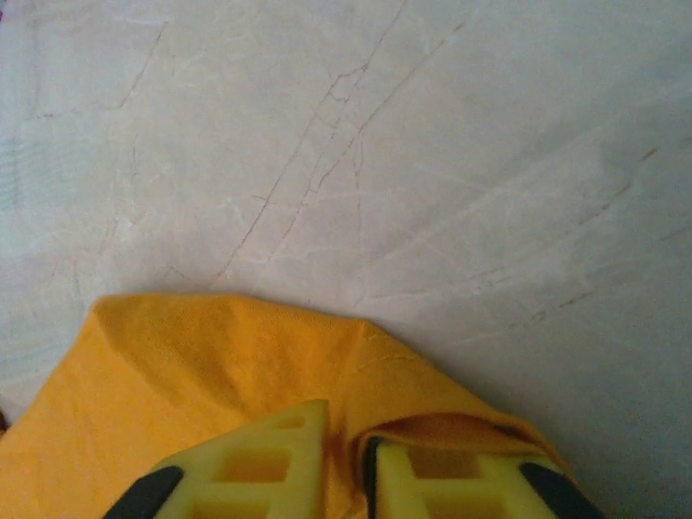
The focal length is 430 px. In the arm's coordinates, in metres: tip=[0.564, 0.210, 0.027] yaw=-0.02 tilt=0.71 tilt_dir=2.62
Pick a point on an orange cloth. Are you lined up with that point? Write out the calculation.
Orange cloth: at (216, 368)
Where the gripper would land if lowered vertically: (365, 408)
Error right in the image ≈ -0.046 m
Error up in the image ≈ 0.001 m
Image right, in the arm's axes = (cos(yaw), sin(yaw)) = (cos(-0.02), sin(-0.02)) = (1.000, -0.020)
Image up, in the arm's axes = (-sin(yaw), cos(yaw)) = (0.020, 1.000)
Move = error right * image right + error up * image up = -0.046 * (1.000, -0.020) + 0.001 * (0.020, 1.000) = (-0.046, 0.002) m
Goal = tip + move = (0.564, 0.210) + (-0.046, 0.002) = (0.518, 0.212) m
Distance to move = sqrt((-0.046)^2 + 0.002^2) = 0.046 m
Lined up (within 0.02 m)? 0.046 >= 0.02, so no
